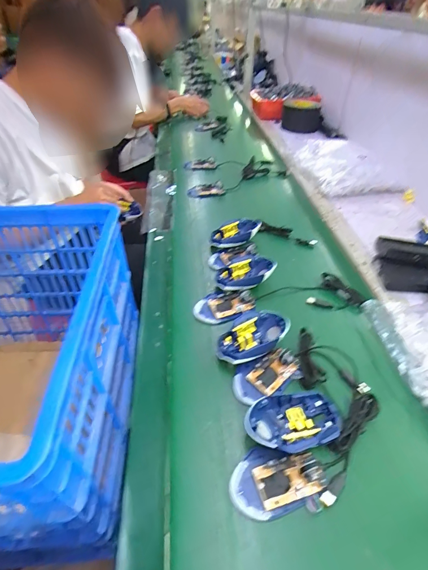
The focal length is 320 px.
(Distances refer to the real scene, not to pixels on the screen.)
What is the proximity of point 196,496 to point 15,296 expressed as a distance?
1.918 ft

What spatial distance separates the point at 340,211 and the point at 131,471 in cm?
75.1

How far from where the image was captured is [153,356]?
20.52 inches

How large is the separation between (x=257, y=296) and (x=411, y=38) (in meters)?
1.37

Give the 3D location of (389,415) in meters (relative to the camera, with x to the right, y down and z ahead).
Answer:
(0.268, 0.199, 0.495)

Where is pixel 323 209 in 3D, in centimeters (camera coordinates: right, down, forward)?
(29.7, -20.7, 88.2)

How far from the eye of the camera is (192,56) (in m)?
2.33

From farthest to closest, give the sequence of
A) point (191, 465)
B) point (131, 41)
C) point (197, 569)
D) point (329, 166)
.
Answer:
point (131, 41) → point (329, 166) → point (191, 465) → point (197, 569)

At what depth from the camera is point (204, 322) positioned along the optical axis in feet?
1.88

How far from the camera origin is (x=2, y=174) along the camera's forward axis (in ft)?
2.36

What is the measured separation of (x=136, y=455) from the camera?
41.6 cm

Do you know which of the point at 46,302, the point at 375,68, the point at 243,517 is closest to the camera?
the point at 243,517

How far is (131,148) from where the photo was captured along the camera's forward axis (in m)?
1.43

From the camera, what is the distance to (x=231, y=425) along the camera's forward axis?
444mm

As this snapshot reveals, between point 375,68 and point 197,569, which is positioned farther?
point 375,68

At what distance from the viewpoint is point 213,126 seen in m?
1.33

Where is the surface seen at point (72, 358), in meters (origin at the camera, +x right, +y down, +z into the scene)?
(-0.162, 0.084, 0.371)

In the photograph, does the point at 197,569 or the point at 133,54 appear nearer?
the point at 197,569

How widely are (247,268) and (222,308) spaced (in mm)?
110

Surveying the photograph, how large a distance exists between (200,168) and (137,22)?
49.0cm

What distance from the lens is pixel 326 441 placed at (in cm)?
40.6

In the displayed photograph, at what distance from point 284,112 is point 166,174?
66.8 centimetres

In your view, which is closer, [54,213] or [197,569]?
[197,569]
